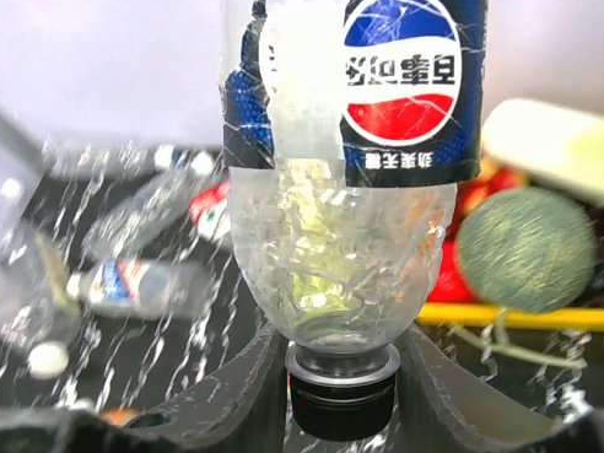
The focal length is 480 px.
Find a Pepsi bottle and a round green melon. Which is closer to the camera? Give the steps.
Pepsi bottle: at (350, 86), depth ≈ 8.5 cm
Round green melon: at (524, 246), depth ≈ 39.6 cm
Depths: 8.5 < 39.6
Answer: Pepsi bottle
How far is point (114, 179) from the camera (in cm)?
78.5
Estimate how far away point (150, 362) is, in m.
0.610
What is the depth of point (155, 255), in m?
0.690
